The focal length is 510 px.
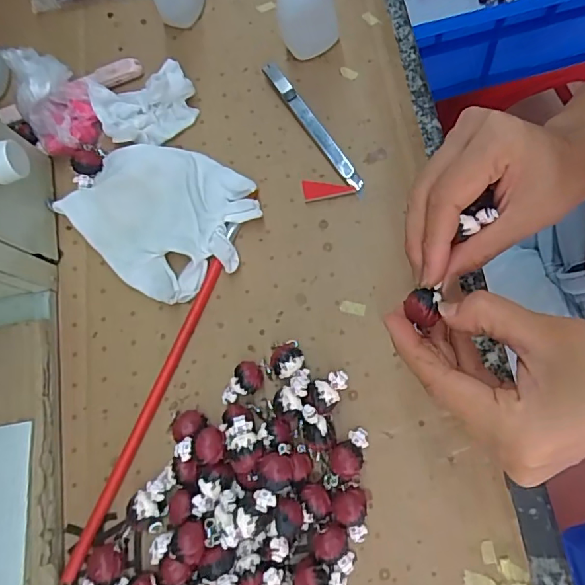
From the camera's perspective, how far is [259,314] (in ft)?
1.160

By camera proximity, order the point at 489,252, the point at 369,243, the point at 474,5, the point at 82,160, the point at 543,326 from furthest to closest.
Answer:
the point at 474,5 > the point at 82,160 > the point at 369,243 > the point at 489,252 > the point at 543,326

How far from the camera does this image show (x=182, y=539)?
0.307 m

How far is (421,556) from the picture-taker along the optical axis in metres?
0.304

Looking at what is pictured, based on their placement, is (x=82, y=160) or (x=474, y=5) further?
(x=474, y=5)

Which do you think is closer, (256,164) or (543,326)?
(543,326)

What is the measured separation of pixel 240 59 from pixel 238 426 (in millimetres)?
280

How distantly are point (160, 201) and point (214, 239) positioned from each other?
0.170 feet

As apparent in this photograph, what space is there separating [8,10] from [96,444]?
14.87 inches

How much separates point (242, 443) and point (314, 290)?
10.5 centimetres

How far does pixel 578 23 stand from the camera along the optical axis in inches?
20.72

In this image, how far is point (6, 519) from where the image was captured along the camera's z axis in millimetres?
337

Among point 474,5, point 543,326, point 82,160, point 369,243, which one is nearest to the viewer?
point 543,326

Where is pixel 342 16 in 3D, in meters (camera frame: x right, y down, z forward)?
(0.040, -0.226, 0.386)

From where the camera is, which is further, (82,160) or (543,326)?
(82,160)

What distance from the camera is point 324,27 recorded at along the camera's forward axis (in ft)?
1.207

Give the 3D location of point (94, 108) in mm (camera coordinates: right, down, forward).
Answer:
(-145, -138, 384)

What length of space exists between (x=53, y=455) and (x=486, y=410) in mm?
265

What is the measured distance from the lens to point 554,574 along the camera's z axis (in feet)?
0.975

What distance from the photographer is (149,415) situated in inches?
13.91

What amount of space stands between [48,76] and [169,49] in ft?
0.306

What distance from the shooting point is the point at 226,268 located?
0.351 meters

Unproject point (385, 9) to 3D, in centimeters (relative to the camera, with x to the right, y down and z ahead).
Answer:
(7.7, -23.9, 39.3)
